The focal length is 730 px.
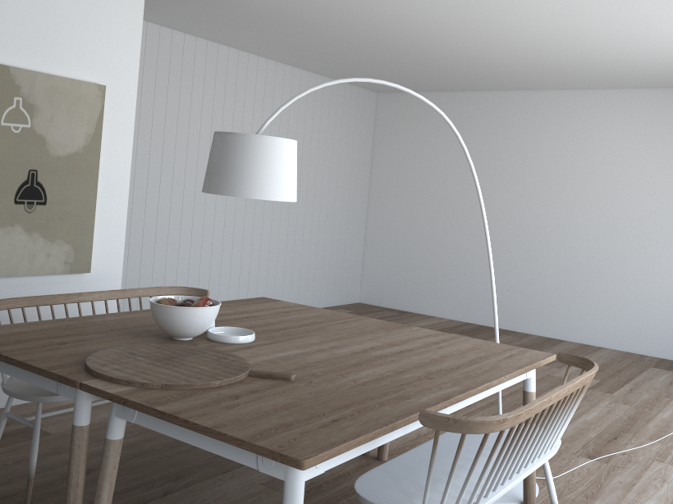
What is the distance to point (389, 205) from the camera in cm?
957

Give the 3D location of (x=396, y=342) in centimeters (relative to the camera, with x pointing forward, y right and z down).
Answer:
(354, 29, 43)

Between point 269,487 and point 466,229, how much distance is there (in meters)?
5.88

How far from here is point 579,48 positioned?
612cm

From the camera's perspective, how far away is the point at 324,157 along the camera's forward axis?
347 inches

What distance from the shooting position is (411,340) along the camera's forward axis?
11.9 feet

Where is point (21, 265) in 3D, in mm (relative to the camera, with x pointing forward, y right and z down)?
(4287, -1867, 77)

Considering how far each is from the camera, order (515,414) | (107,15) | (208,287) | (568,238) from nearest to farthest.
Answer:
(515,414)
(107,15)
(208,287)
(568,238)

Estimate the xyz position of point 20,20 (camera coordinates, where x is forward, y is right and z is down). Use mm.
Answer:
(4120, -1851, -1354)

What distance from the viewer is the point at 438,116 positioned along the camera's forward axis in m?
9.13

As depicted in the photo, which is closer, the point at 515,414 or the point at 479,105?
the point at 515,414

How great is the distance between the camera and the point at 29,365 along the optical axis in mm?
2582

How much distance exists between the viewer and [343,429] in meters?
2.17

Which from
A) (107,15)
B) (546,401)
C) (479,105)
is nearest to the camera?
(546,401)

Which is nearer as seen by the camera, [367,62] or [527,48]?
[527,48]

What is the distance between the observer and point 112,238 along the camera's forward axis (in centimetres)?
488

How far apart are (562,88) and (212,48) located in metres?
3.98

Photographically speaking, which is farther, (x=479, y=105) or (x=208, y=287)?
(x=479, y=105)

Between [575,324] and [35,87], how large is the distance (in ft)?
20.6

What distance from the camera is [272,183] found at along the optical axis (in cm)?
325

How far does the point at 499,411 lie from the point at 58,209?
2851 mm

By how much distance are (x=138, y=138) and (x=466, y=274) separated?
4419 mm

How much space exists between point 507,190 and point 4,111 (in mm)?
6043
